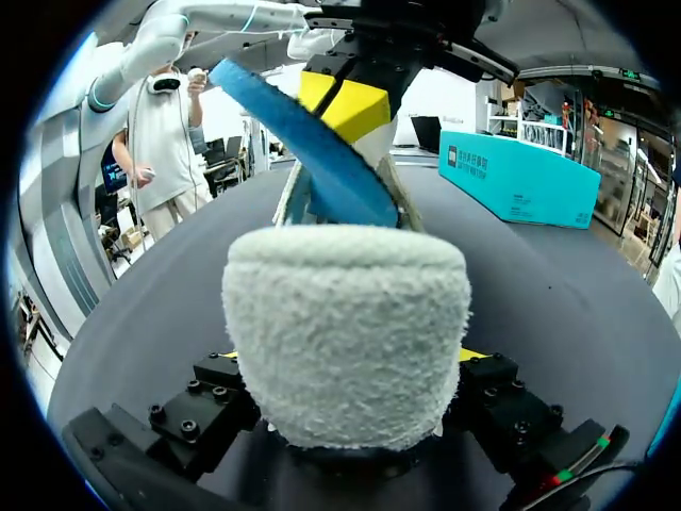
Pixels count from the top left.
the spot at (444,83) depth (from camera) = 298 cm.
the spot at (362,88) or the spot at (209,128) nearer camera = The spot at (362,88).
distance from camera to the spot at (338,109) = 7 cm.
